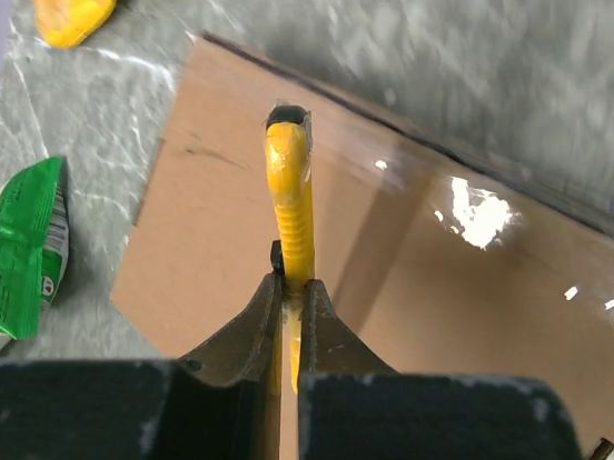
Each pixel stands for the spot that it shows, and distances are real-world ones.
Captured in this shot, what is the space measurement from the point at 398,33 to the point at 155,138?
0.691 ft

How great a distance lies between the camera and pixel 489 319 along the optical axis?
0.540 feet

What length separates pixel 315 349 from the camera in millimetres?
85

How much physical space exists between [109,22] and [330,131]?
29.0cm

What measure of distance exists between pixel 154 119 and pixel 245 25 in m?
0.11

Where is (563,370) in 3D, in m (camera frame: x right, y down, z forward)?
(0.092, 0.050, 0.152)

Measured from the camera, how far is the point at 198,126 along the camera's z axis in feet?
0.80

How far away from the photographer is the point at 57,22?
0.38 m

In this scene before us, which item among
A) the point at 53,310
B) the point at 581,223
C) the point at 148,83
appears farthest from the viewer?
the point at 53,310

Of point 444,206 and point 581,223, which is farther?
point 444,206

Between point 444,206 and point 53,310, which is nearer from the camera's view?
point 444,206

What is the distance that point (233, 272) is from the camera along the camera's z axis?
235mm

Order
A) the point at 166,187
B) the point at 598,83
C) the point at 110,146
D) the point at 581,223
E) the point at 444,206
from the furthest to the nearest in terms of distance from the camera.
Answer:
the point at 110,146 > the point at 166,187 > the point at 598,83 > the point at 444,206 > the point at 581,223

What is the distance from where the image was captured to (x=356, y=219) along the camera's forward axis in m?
0.19

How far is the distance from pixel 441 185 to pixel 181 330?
0.17 m

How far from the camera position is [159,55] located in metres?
0.35

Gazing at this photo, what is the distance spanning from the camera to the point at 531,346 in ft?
0.52

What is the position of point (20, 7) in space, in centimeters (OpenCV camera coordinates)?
(-29.5, -23.0, 45.4)

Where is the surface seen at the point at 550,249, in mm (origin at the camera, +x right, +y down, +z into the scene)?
(87, 7, 152)

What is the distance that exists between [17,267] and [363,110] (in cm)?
33.0

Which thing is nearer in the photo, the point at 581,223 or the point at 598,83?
the point at 581,223

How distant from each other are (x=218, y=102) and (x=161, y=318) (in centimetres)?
13.4

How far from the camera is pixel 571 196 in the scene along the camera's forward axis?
20.2cm
